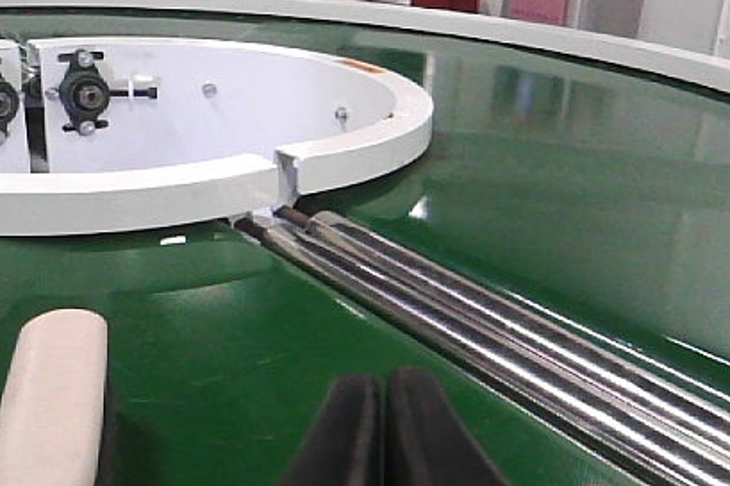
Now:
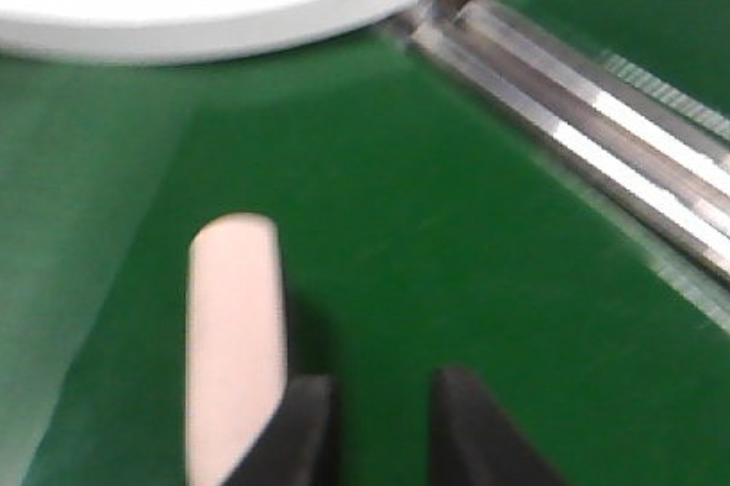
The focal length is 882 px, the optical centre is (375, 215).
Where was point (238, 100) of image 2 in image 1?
[85, 269]
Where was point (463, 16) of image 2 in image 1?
[310, 224]
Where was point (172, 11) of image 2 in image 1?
[30, 189]
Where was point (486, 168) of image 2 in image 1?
[325, 325]
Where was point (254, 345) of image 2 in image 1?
[68, 406]
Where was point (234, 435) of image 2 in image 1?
[33, 472]
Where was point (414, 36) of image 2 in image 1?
[265, 233]
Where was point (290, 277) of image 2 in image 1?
[117, 404]
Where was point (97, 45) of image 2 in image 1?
out of view
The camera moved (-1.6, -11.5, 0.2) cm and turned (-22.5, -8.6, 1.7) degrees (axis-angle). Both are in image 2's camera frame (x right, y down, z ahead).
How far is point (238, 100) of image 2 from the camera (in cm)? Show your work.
In image 1: (85, 269)
Lens distortion: small
With the camera's turn undone = (85, 269) rotated by (22.5, 8.6, -1.7) degrees = (213, -77)
Parallax in y = -77 - 100 = -177 px
Pixels from centre = -77 - 215 = -292 px
Depth = (focal length · move down - pixels from centre · move ahead) / parallax = (882 · (-11.5) - (-292) · 0.2) / (-177) = (-10143 - (-58.4)) / (-177) = -10084.6 / (-177) = 57.0 cm
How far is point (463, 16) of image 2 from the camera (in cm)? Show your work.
In image 1: (310, 224)
Lens distortion: small
With the camera's turn undone = (310, 224) rotated by (22.5, 8.6, -1.7) degrees = (439, -140)
Parallax in y = -140 - 16 = -156 px
Pixels from centre = -140 - 215 = -355 px
Depth = (focal length · move down - pixels from centre · move ahead) / parallax = (882 · (-11.5) - (-355) · 0.2) / (-156) = (-10143 - (-71)) / (-156) = -10072 / (-156) = 64.6 cm
